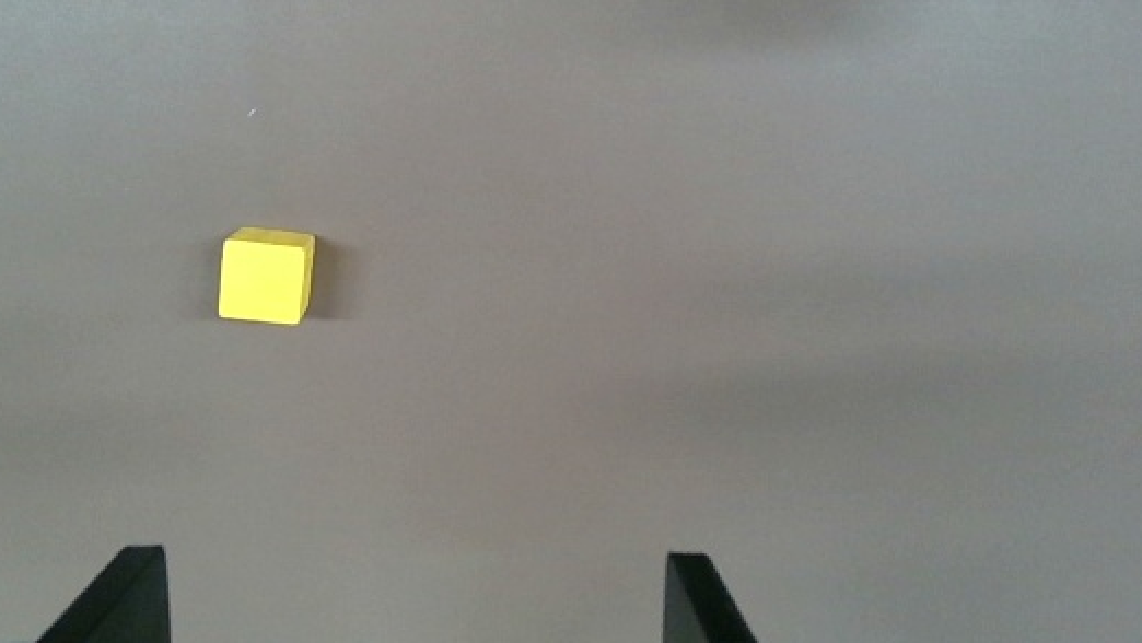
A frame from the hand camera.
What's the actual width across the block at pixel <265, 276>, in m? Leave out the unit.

0.055

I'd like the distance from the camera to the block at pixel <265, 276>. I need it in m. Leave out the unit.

0.518

